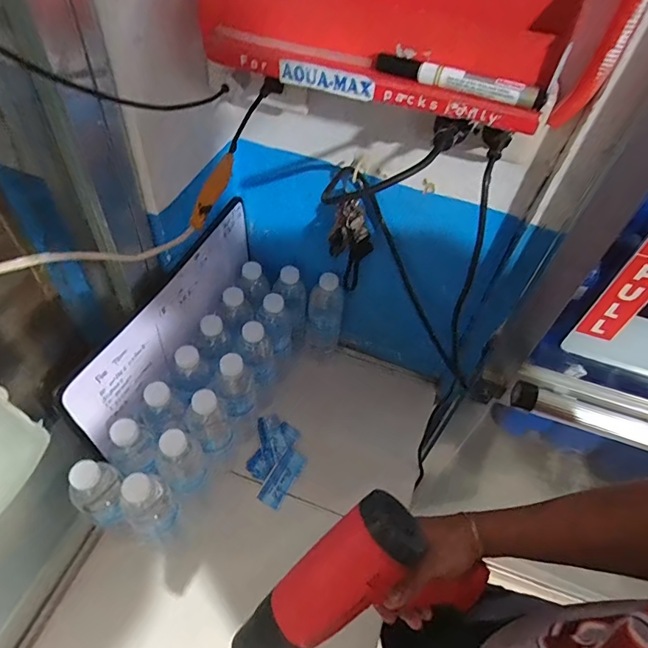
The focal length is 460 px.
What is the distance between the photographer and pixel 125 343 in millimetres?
571

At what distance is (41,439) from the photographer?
50.3 centimetres

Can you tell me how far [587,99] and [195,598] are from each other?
2.519 ft

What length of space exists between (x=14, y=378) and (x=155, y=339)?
34.6 centimetres

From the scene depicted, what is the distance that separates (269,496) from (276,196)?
47.7cm

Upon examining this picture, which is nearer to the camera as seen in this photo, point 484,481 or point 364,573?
point 364,573

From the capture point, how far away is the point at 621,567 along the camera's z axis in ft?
1.493

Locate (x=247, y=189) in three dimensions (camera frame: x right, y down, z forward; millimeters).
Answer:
(-120, -212, 719)

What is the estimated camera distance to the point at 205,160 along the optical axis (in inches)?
22.97

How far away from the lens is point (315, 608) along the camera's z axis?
42.1 centimetres

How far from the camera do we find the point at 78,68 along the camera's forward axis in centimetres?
37.2

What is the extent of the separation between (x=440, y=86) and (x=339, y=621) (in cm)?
47.4

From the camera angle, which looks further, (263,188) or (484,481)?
(484,481)

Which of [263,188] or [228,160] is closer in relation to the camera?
[228,160]

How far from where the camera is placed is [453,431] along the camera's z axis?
1.787m

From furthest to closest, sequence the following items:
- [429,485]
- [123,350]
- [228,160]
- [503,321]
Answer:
1. [429,485]
2. [503,321]
3. [123,350]
4. [228,160]

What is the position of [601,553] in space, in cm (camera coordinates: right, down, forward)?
(28.0, 23.1, 45.9)

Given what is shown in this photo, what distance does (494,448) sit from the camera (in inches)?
70.50

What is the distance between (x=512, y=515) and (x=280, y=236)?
1.690ft

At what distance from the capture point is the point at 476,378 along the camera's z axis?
76.5 cm

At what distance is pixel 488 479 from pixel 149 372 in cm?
152.4

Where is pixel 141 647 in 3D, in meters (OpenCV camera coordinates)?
(-0.244, 0.433, 0.610)

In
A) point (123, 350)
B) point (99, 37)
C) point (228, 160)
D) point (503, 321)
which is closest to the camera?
point (99, 37)
